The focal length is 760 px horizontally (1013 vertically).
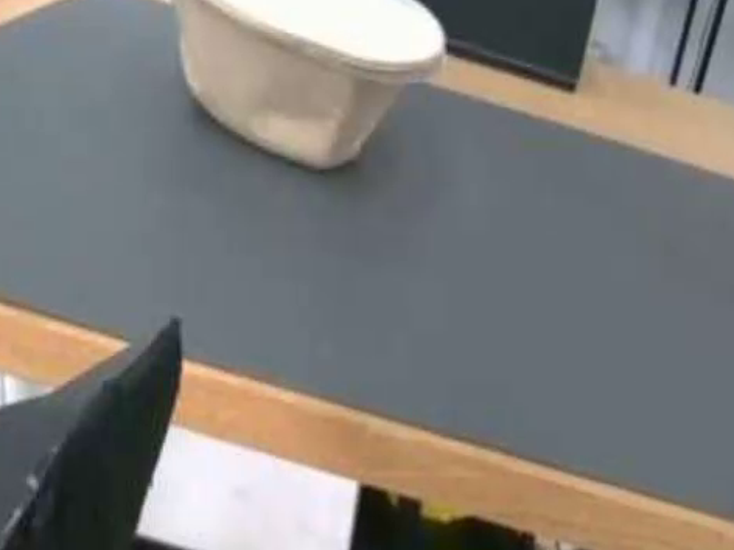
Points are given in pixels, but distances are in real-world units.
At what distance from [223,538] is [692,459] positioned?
3.357ft

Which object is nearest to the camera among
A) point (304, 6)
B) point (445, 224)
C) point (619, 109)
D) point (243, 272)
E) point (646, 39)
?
point (243, 272)

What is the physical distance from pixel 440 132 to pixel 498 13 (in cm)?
20.8

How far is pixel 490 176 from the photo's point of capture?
498mm

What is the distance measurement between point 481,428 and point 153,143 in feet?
0.765

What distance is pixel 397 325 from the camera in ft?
1.117

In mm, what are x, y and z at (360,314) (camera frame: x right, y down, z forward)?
(-3, 14, 341)

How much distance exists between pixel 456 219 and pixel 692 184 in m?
0.249

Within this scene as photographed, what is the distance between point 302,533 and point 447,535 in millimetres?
268

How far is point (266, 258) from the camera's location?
36.3cm

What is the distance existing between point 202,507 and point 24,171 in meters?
0.897

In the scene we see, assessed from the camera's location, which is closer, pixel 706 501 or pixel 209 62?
pixel 706 501

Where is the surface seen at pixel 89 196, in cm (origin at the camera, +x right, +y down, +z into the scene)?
(-13.1, -2.7, 37.2)

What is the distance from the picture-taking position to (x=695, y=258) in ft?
1.534

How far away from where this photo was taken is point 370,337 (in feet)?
1.082

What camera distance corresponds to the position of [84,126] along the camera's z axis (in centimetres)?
43.0

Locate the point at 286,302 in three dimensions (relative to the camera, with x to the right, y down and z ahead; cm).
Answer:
(-3.5, 1.0, 33.8)

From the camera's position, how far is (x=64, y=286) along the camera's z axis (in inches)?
12.38

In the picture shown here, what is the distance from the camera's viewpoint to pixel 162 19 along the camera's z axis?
0.610 meters

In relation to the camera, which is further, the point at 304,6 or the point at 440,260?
the point at 304,6

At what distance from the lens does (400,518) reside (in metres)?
1.314

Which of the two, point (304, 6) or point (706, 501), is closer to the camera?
point (706, 501)

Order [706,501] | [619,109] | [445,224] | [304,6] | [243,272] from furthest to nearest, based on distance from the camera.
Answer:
[619,109] → [304,6] → [445,224] → [243,272] → [706,501]
